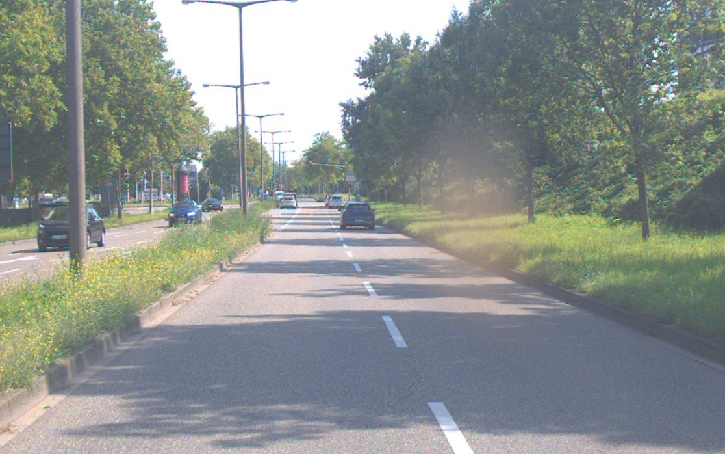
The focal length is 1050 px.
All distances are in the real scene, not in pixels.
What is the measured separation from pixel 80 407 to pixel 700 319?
22.6ft

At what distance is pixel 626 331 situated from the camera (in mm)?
12515

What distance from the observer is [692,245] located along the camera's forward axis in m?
22.8

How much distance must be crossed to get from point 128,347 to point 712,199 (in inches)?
832

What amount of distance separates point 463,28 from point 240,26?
11.9 meters

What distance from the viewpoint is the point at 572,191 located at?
50.2m

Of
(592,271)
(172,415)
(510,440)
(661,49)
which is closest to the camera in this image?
(510,440)

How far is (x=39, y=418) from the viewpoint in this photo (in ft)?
24.4

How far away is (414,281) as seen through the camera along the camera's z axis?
1996cm

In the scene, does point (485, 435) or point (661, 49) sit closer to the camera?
point (485, 435)

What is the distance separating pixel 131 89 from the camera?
6340 centimetres

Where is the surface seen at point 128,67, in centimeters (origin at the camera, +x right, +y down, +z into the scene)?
(-1390, -901, 6204)

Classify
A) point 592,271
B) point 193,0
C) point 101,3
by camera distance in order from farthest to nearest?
point 101,3 > point 193,0 > point 592,271

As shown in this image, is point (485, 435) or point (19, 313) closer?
point (485, 435)

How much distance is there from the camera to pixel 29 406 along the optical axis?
25.1 ft

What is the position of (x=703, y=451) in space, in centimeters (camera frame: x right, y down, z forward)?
(206, 129, 639)

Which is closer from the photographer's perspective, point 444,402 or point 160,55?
point 444,402

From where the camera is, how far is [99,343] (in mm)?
10097

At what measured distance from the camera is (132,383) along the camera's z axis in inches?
352

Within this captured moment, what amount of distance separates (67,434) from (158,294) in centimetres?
683

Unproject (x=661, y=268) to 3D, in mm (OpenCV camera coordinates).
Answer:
(5014, 671, 17644)

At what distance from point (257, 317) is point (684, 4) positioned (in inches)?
556

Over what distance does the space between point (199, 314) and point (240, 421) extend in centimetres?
684
